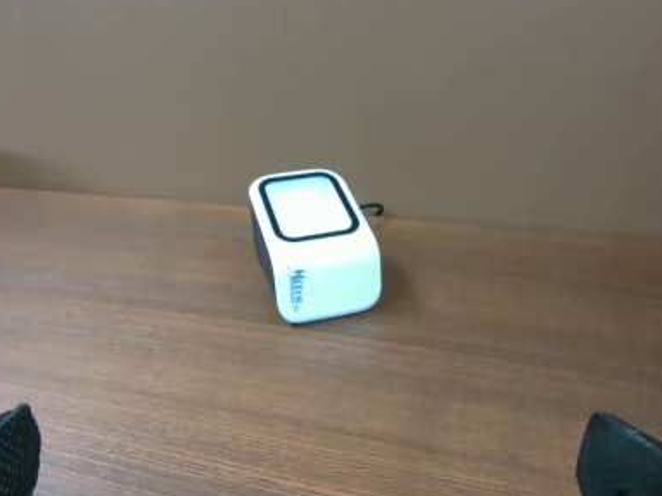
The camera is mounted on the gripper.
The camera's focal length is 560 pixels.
- Determine how far the end effector tips are from the scanner.
(A) 23.6 inches
(B) 13.9 inches
- (B) 13.9 inches
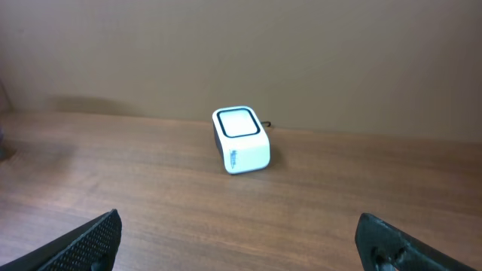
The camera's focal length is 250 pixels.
- Determine how far the end effector tips are from the white scanner.
(A) 13.8 inches
(B) 6.5 inches
(C) 29.2 inches
(D) 3.1 inches
- (A) 13.8 inches
